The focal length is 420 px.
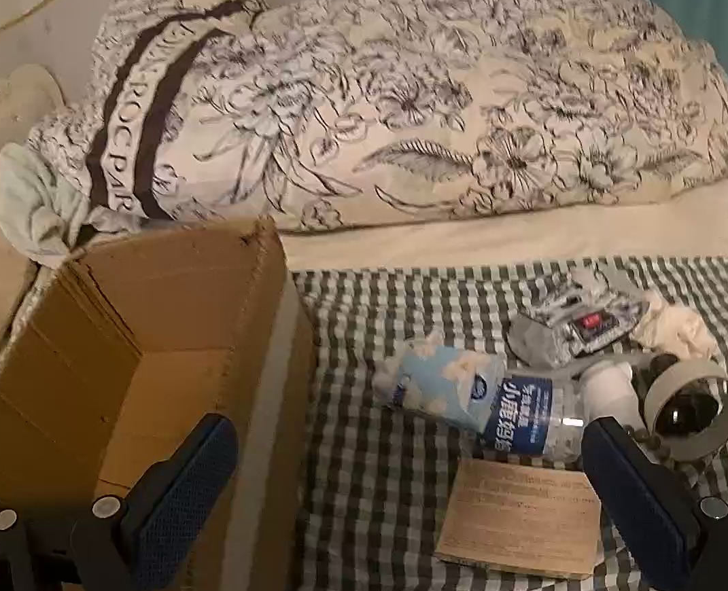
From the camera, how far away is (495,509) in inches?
9.39

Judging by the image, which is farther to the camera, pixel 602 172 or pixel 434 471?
pixel 602 172

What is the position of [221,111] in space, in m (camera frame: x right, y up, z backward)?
(-0.180, 0.225, -0.461)

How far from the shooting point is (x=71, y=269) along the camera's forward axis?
0.326 metres

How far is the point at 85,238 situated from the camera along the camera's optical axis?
0.648 m

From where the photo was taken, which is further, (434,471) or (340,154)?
(340,154)

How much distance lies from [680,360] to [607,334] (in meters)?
0.070

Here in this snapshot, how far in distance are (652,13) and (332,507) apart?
913mm

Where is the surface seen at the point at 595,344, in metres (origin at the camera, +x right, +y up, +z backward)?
(0.183, -0.039, -0.296)

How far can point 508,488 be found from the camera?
0.811 ft

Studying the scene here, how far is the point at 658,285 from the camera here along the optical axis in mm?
363

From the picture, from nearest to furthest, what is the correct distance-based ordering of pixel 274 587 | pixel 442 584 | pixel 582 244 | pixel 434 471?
pixel 274 587
pixel 442 584
pixel 434 471
pixel 582 244

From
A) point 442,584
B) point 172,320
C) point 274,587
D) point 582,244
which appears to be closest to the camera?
point 274,587

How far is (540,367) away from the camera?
12.37 inches

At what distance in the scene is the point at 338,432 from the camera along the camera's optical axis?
1.104 feet

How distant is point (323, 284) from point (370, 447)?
7.76 inches

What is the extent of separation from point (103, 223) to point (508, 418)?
69.4 centimetres

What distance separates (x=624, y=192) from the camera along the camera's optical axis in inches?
18.27

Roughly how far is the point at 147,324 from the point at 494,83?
0.494 metres

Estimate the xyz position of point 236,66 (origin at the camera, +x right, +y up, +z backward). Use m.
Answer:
(-0.175, 0.299, -0.477)

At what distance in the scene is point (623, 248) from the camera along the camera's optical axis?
1.404 ft

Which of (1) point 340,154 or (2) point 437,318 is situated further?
(1) point 340,154

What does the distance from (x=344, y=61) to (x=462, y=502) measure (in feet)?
1.648
